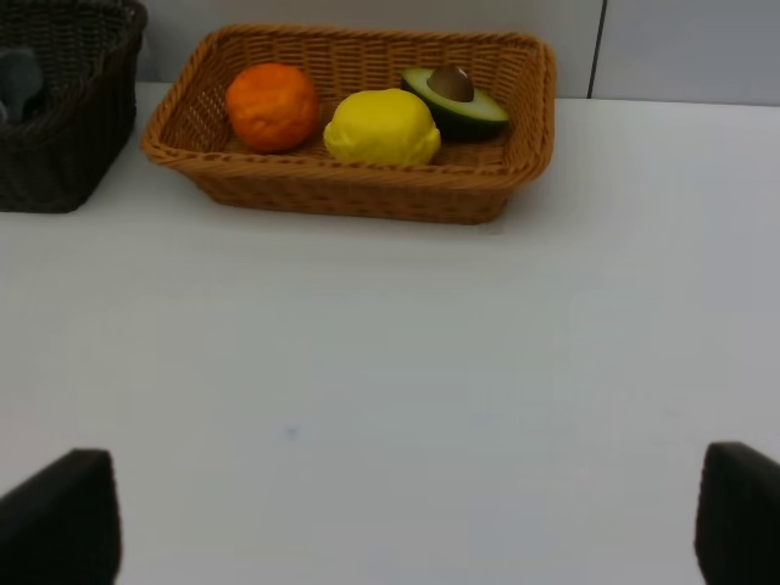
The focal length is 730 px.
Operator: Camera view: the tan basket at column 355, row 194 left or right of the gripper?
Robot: left
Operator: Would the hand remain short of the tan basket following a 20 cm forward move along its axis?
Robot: yes
